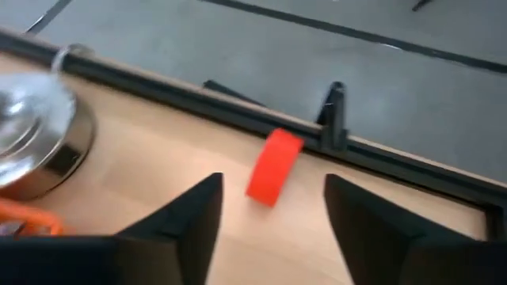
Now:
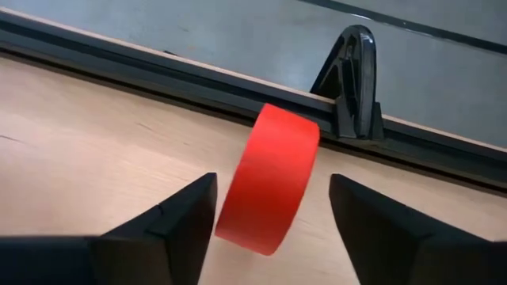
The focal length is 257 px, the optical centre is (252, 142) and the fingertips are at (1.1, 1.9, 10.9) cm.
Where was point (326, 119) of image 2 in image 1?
[315, 138]
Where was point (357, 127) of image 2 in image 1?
[332, 144]
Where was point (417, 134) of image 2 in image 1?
[370, 149]
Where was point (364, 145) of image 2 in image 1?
[335, 155]
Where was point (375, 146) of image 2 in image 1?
[342, 155]
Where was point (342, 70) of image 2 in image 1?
[328, 109]
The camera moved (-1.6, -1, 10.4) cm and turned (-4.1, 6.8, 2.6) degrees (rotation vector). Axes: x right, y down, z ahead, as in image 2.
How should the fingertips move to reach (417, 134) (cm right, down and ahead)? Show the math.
Same point in image 1: (370, 149)
Lens distortion: small
With the camera's turn undone = (370, 149) rotated by (4.1, -6.8, -2.6) degrees = (335, 126)
Disparity in x = 335 - 417 = -82 px
Pixels from centre = 335 - 252 = 83 px
Depth = (focal length × move right - pixels from centre × move ahead) / disparity = (257 × (-1.6) - 83 × 10.4) / (-82) = (-411.2 - 863.2) / (-82) = -1274.4 / (-82) = 15.5 cm
Right of the camera = (x - centre x) × depth / focal length = (417 - 252) × 15.5 / 257 = 10.0 cm
Down from the camera = (y - centre y) × depth / focal length = (134 - 142) × 15.5 / 257 = -0.5 cm
From the fingertips = (right, down, depth) - fingertips = (10.0, -0.5, 15.5) - (1.1, 1.9, 10.9) = (8.9, -2.4, 4.6) cm
Is that point where the fingertips would close? no
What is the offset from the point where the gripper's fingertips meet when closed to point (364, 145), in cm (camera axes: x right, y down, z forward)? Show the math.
Same point in image 1: (335, 155)
Lens distortion: small
With the camera's turn undone = (335, 155) rotated by (4.1, -6.8, -2.6) degrees = (302, 133)
Disparity in x = 302 - 364 = -62 px
Pixels from centre = 302 - 252 = 50 px
Depth = (focal length × move right - pixels from centre × move ahead) / disparity = (257 × (-1.6) - 50 × 10.4) / (-62) = (-411.2 - 520) / (-62) = -931.2 / (-62) = 15.0 cm
Right of the camera = (x - centre x) × depth / focal length = (364 - 252) × 15.0 / 257 = 6.5 cm
Down from the camera = (y - centre y) × depth / focal length = (145 - 142) × 15.0 / 257 = 0.2 cm
From the fingertips = (right, down, depth) - fingertips = (6.5, 0.2, 15.0) - (1.1, 1.9, 10.9) = (5.4, -1.7, 4.1) cm
Is that point where the fingertips would close? no
